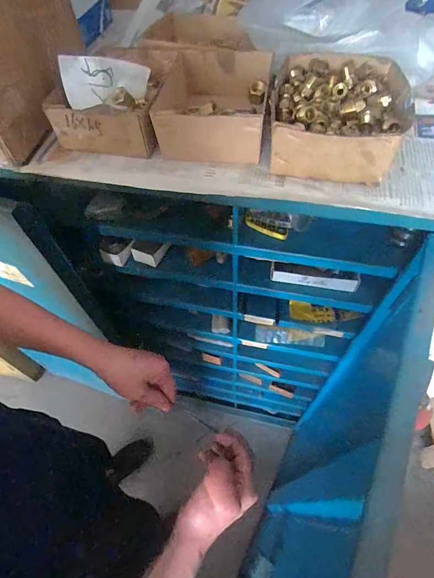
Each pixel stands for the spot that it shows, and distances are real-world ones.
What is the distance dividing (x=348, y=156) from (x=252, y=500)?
14.98 inches

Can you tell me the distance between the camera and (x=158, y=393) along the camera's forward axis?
433 mm

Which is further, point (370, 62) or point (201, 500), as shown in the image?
point (370, 62)

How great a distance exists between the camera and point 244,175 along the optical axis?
363 millimetres

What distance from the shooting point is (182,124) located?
350mm

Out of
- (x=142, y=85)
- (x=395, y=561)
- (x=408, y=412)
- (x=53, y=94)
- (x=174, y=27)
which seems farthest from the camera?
(x=408, y=412)

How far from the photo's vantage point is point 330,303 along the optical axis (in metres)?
0.542

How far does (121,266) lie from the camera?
1.941 feet

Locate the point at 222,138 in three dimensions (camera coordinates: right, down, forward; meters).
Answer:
(0.006, -0.163, 0.356)

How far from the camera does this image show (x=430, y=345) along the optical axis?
1.080 meters

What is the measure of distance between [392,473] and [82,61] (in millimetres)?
1511

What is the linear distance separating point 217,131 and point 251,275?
258 millimetres

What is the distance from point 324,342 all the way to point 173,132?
0.547m

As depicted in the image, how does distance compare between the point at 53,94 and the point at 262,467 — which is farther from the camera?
the point at 262,467

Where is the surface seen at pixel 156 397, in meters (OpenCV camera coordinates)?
(-0.079, 0.142, 0.429)

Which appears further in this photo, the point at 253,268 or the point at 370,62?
the point at 253,268

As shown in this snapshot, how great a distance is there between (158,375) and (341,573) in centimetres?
122.6

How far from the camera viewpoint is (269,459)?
1205 millimetres

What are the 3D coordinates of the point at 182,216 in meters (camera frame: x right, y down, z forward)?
(-0.052, -0.111, 0.500)

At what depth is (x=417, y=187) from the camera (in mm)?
340

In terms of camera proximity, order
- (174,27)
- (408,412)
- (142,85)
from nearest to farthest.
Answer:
(142,85) → (174,27) → (408,412)

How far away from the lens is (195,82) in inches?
17.63

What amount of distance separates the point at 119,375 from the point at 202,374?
663 millimetres
